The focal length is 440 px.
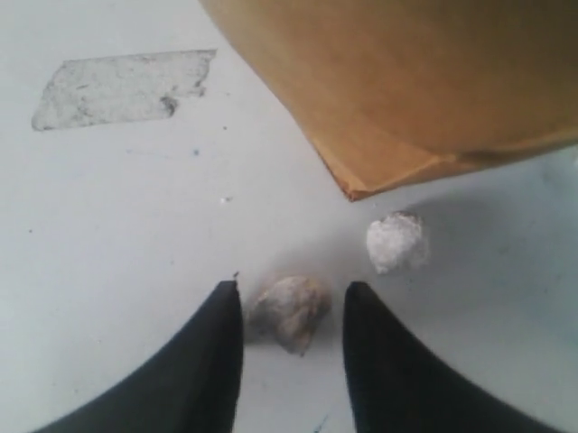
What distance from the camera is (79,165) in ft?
0.411

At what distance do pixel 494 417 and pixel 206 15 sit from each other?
124mm

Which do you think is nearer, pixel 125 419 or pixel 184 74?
pixel 125 419

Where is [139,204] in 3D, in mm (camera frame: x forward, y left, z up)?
(126, 42, -2)

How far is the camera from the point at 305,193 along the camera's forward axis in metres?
0.132

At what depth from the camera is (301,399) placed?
0.125 meters

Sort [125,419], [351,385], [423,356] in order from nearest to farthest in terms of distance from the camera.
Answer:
[125,419] → [423,356] → [351,385]

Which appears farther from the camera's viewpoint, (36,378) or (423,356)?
(36,378)

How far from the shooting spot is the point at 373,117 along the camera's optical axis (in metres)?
0.074

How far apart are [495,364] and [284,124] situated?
0.312 feet

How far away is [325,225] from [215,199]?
0.033 meters

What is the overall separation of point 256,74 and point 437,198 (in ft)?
0.216

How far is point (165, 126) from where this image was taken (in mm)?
129

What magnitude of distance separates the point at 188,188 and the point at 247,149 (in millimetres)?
20

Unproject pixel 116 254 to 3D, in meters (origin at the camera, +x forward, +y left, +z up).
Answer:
(0.123, 0.048, -0.016)

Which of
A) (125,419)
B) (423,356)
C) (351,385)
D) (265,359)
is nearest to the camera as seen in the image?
(125,419)

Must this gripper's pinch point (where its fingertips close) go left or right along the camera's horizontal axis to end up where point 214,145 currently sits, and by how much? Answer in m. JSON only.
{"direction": "left", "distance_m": 0.023}

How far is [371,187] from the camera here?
0.114 metres

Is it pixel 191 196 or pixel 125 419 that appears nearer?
pixel 125 419

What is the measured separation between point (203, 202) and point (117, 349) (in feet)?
0.149

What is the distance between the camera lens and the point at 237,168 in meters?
0.130

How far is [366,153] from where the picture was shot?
9.7 centimetres

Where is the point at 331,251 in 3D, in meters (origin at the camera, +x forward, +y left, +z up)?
(0.130, -0.013, -0.016)

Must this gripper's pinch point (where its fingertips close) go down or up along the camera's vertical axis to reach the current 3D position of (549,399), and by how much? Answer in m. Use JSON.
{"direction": "down", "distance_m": 0.029}

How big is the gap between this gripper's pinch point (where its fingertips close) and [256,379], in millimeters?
22

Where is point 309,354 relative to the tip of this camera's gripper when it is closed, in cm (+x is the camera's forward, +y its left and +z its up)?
(0.7, -0.4, -1.3)

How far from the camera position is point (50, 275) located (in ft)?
0.396
